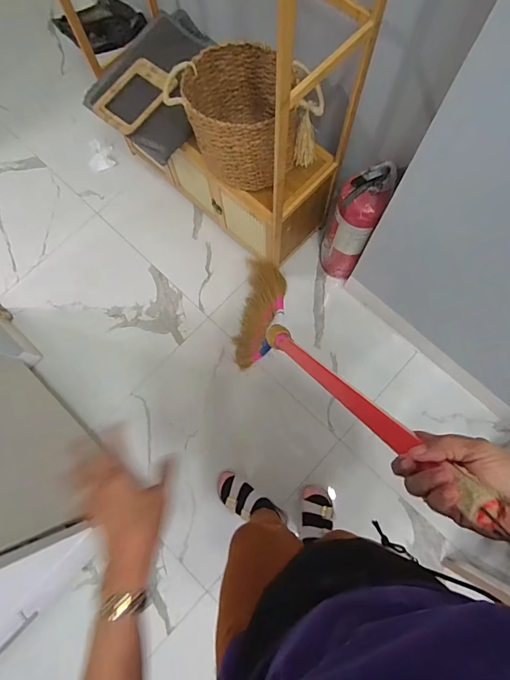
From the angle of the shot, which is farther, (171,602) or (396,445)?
(171,602)

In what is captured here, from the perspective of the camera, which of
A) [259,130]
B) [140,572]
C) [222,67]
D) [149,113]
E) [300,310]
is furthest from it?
[300,310]

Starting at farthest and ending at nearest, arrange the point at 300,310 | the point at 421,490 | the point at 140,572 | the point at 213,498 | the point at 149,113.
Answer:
the point at 300,310 → the point at 213,498 → the point at 149,113 → the point at 140,572 → the point at 421,490

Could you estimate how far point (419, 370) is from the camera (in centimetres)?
137.1

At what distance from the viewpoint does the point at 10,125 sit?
4.955 ft

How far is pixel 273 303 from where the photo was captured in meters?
0.841

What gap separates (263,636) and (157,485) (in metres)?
0.197

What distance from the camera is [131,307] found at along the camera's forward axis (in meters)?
1.342

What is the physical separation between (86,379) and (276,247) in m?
0.758

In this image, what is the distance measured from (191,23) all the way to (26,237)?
2.978ft

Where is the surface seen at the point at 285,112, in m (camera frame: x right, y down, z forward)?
(0.053, -0.399, 0.674)

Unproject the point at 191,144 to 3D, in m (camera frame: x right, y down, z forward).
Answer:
(-0.182, -0.558, 1.095)

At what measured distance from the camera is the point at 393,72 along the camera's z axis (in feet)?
2.685

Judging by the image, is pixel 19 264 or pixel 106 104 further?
pixel 19 264

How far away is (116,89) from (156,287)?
0.599m

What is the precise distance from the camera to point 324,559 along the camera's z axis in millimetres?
397

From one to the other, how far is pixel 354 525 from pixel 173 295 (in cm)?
97.2

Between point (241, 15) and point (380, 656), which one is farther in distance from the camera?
point (241, 15)

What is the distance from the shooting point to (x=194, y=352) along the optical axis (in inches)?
51.13

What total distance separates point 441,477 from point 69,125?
5.797ft

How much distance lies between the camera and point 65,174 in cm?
147.9

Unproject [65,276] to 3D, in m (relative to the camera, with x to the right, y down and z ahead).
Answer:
(-0.679, -0.228, 1.373)

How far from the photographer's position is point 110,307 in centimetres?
134.6
